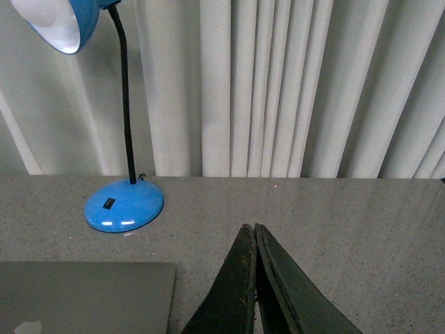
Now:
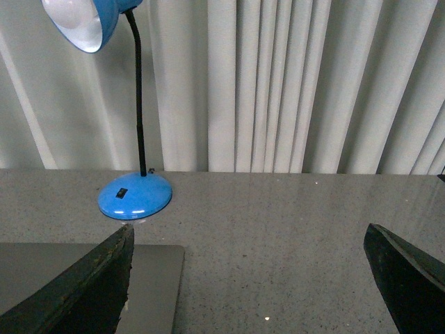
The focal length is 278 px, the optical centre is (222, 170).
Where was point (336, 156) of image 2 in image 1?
[336, 160]
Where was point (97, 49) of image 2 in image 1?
[76, 49]
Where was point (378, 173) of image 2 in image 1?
[380, 177]
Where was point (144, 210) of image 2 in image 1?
[134, 221]
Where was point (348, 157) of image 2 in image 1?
[348, 160]
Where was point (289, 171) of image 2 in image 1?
[287, 176]
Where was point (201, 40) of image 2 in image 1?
[193, 37]
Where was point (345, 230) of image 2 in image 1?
[347, 242]
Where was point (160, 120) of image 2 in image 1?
[150, 123]
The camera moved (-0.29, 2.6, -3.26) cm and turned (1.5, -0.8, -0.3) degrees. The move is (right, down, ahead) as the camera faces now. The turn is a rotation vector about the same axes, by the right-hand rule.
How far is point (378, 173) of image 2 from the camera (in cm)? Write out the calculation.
In image 1: (380, 177)
Lens distortion: small
With the camera's turn undone = (380, 177) rotated by (-1.5, 0.8, 0.3) degrees = (385, 185)
Disparity in y = 185 − 173 = 12 px
Pixels from centre = 185 − 170 = 15 px
Depth = (focal length × move down − pixels from centre × move ahead) / disparity = (278 × 2.6 − 15 × (-3.26)) / 12 = (722.8 − (-48.9)) / 12 = 771.7 / 12 = 64.3 cm
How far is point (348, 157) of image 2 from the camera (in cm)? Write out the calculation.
In image 1: (348, 160)
Lens distortion: small
With the camera's turn undone = (348, 160) rotated by (-1.5, 0.8, 0.3) degrees = (353, 168)
Disparity in y = 168 − 157 = 11 px
Pixels from centre = 168 − 170 = -2 px
Depth = (focal length × move down − pixels from centre × move ahead) / disparity = (278 × 2.6 − (-2) × (-3.26)) / 11 = (722.8 − 6.52) / 11 = 716.28 / 11 = 65.1 cm
